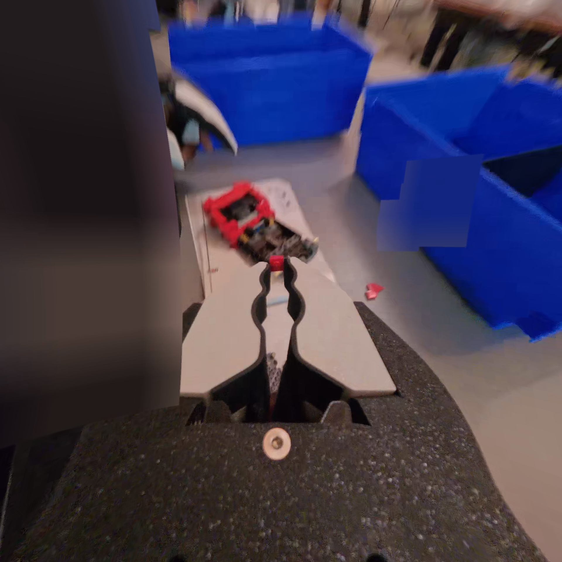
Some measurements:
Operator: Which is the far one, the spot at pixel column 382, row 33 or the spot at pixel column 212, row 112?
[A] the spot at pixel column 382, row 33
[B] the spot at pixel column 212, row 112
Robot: A
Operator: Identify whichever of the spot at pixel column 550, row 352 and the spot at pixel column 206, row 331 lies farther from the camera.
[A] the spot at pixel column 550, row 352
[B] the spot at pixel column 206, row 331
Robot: A
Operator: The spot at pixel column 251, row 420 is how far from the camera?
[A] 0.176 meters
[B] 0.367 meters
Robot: A
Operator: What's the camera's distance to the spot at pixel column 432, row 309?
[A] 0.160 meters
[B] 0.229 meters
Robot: B
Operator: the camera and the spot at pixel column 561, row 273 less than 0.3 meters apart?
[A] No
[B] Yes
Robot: B
